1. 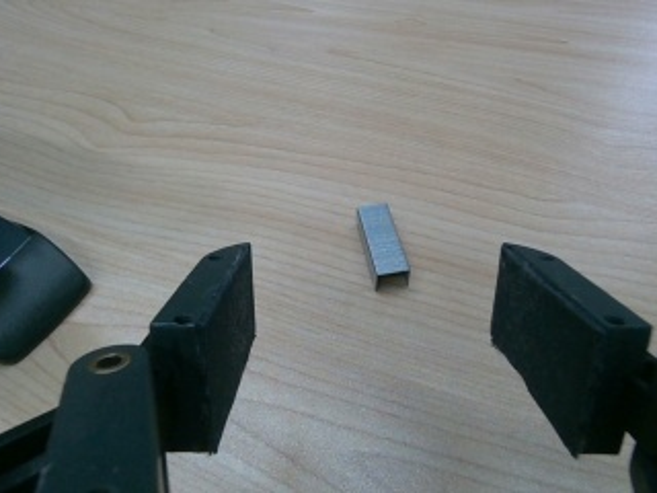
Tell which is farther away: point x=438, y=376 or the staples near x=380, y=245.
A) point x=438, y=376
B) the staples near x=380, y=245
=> B)
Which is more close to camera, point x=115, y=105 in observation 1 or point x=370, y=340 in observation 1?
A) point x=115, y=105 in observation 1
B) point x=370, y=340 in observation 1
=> B)
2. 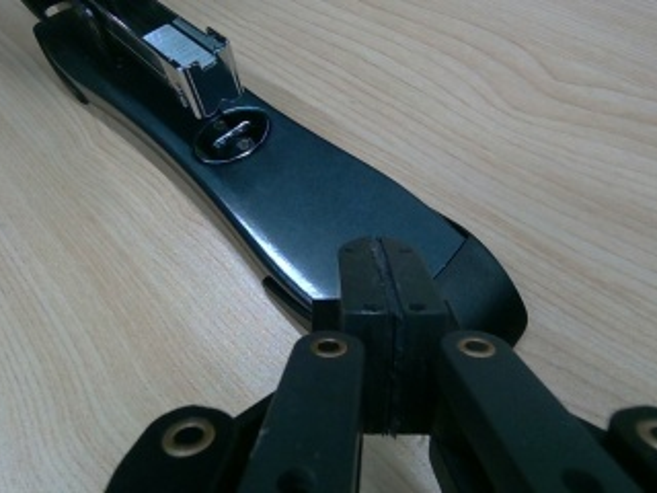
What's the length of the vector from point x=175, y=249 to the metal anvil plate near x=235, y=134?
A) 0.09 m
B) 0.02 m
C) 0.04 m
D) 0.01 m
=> C)
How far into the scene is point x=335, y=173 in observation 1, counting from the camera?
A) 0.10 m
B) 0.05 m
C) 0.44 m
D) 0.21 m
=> D)
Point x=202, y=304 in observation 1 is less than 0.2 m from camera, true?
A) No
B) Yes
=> B)
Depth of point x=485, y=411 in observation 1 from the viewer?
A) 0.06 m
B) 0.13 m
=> B)
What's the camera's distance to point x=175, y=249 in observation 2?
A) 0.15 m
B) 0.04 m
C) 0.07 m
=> A)
